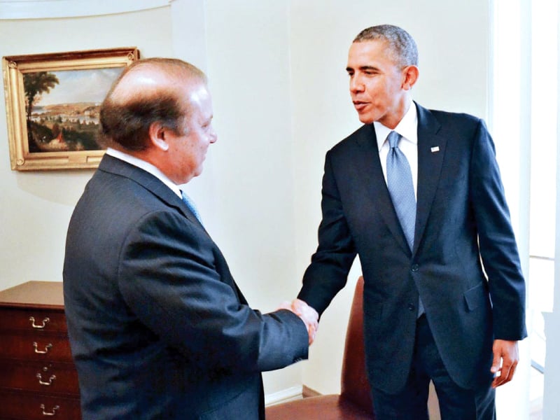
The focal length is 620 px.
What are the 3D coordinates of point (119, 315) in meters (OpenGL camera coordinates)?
(-0.40, -0.26, -1.54)

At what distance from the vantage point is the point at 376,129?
2.23m

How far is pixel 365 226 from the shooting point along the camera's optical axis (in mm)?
2162

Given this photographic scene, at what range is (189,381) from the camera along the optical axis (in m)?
1.62

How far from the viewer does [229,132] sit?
3.78 m

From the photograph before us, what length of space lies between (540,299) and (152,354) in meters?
1.88

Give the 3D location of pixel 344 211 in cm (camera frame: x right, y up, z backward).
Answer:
(23, -1, -224)

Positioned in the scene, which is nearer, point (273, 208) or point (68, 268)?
point (68, 268)

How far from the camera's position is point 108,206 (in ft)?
5.11

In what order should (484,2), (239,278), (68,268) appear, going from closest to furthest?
(68,268)
(484,2)
(239,278)

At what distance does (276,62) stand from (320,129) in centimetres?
53

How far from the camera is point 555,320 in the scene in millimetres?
863

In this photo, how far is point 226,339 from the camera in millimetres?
1569

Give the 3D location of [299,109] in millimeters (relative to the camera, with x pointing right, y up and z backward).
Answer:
(128, 643, -3955)

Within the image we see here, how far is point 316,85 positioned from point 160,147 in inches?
90.7

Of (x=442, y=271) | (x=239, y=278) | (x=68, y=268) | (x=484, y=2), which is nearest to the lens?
(x=68, y=268)

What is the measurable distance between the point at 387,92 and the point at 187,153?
2.59 feet

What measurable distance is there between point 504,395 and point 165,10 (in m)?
3.28

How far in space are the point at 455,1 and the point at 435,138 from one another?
99 centimetres

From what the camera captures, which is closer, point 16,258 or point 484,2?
point 484,2

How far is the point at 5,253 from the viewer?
4836mm

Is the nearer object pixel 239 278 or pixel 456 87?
pixel 456 87

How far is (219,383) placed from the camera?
5.52 ft
